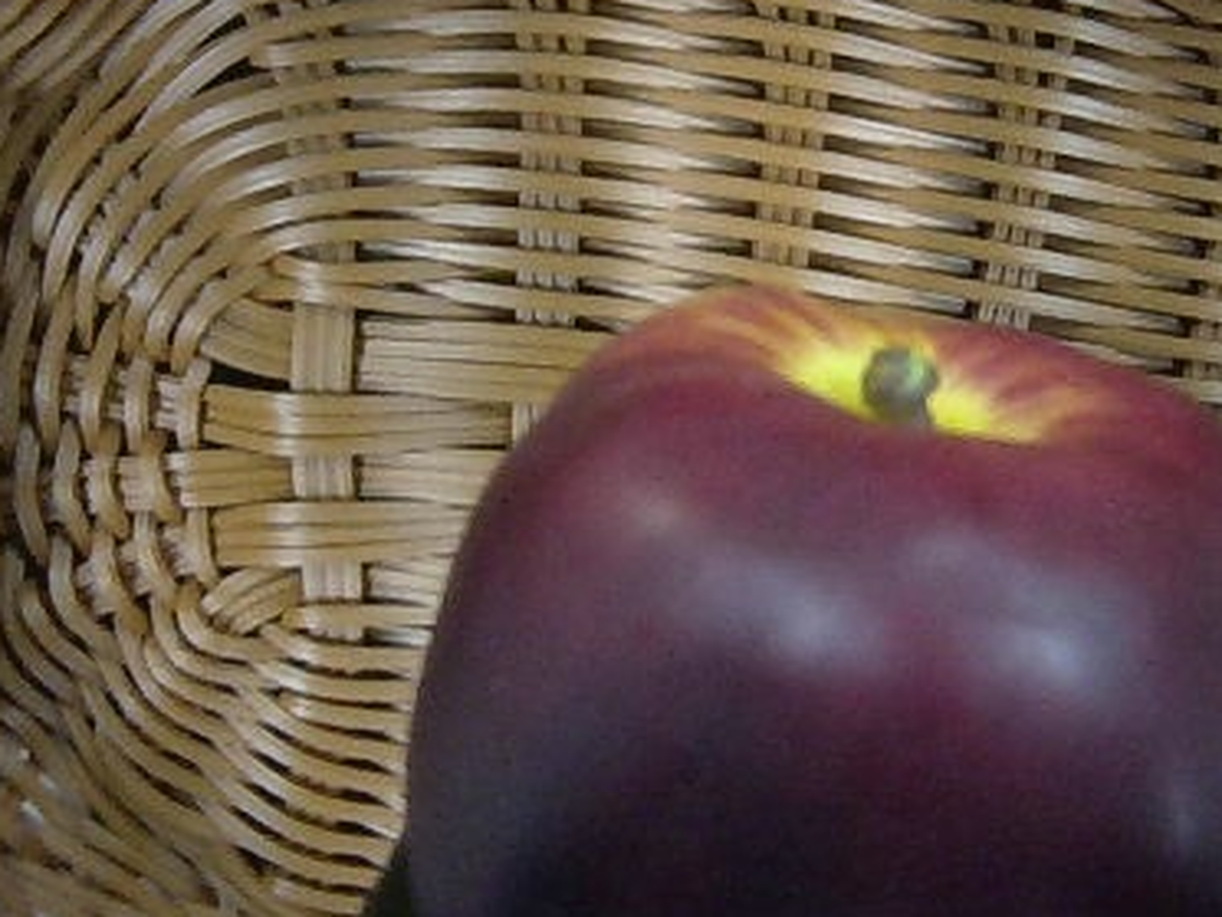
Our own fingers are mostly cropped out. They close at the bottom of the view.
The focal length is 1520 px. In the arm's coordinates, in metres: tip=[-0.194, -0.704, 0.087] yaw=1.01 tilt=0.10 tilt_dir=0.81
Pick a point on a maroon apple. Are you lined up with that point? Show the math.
Maroon apple: pixel (875, 747)
Spot straight below the gripper: (848, 879)
Error right in the image ~ -0.004 m
Error up in the image ~ 0.031 m
Image right, in the arm's axes = (cos(yaw), sin(yaw)) = (cos(1.01), sin(1.01)) = (0.532, 0.847)
Image up, in the arm's axes = (-sin(yaw), cos(yaw)) = (-0.847, 0.532)
Move = error right * image right + error up * image up = -0.004 * (0.532, 0.847) + 0.031 * (-0.847, 0.532) = (-0.028, 0.013) m
New position = tip + move = (-0.194, -0.704) + (-0.028, 0.013) = (-0.222, -0.691) m
Length of the move = sqrt((-0.028)**2 + 0.013**2) = 0.031 m
Lined up (within 0.02 m)? 0.031 >= 0.02, so no
